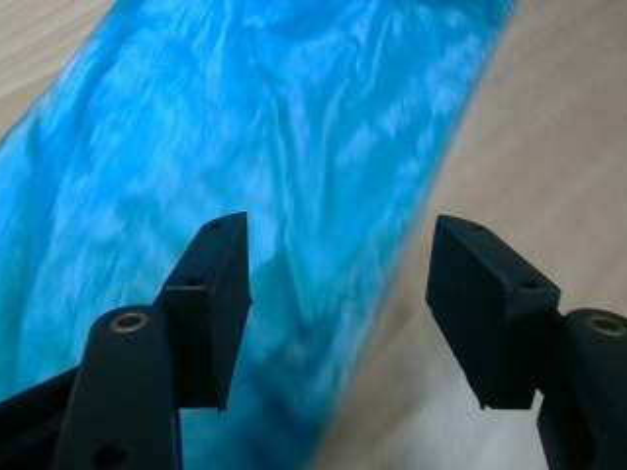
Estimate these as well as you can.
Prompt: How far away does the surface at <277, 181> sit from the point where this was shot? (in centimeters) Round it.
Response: approximately 13 centimeters

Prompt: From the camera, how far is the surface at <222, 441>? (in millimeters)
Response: approximately 106 millimeters

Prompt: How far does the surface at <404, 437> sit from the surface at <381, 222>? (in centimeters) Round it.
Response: approximately 6 centimeters

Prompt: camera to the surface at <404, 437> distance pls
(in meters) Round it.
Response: approximately 0.11 meters

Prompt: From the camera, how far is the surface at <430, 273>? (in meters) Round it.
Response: approximately 0.12 meters

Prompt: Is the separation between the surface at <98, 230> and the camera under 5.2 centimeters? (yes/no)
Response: no

